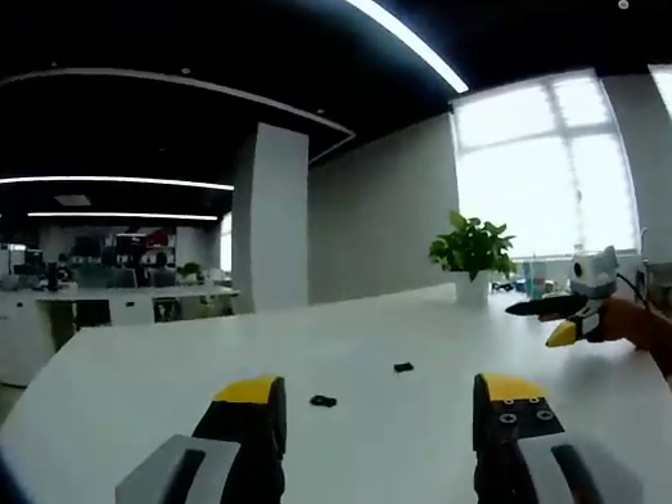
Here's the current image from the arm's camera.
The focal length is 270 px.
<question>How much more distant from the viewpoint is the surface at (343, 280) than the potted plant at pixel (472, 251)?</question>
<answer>2.61 meters</answer>
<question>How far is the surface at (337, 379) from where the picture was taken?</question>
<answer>0.39 meters</answer>
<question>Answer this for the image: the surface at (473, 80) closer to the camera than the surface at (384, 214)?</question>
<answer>yes</answer>
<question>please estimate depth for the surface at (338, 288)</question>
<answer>3.58 meters</answer>
